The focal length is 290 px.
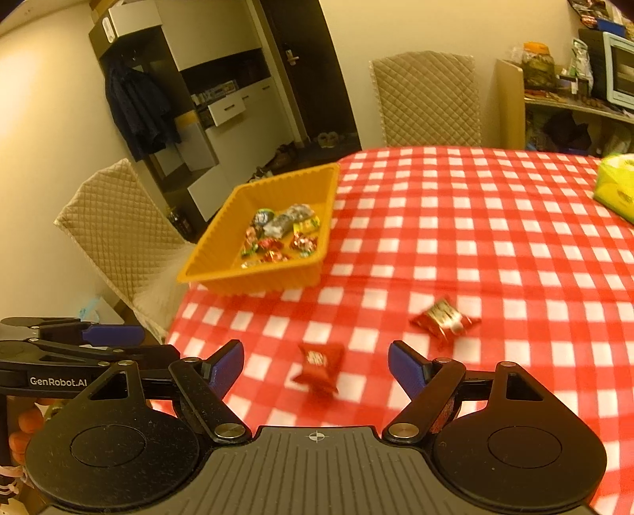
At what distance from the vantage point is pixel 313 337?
0.337m

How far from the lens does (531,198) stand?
0.396 meters

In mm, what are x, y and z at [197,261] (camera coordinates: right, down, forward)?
(-178, -20, 423)

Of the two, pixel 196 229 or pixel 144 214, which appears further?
pixel 196 229

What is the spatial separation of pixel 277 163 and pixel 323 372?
2.817 metres

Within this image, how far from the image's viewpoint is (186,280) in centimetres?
38.1

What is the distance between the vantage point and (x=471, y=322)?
0.849 feet

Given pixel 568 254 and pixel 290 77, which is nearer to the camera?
pixel 568 254

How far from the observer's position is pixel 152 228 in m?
1.201

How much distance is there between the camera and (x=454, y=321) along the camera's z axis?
0.262 m

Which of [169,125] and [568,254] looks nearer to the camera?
[568,254]

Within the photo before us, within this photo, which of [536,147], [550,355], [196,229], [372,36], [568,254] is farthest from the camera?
[196,229]

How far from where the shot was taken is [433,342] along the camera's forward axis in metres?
0.287

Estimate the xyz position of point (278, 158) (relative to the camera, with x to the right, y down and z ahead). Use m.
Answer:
(-0.378, -1.159, 2.807)

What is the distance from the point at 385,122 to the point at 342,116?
6.866 feet

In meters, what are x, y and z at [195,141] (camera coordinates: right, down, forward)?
(-0.960, -1.062, 2.070)

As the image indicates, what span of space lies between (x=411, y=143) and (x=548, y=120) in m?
0.717

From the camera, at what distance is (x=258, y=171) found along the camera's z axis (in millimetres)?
2602

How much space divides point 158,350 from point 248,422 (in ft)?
0.449

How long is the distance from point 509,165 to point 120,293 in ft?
4.639

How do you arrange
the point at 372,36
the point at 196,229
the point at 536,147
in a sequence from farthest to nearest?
the point at 196,229
the point at 372,36
the point at 536,147

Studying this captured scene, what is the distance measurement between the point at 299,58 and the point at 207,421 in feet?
11.295

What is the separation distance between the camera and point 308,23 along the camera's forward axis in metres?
2.245
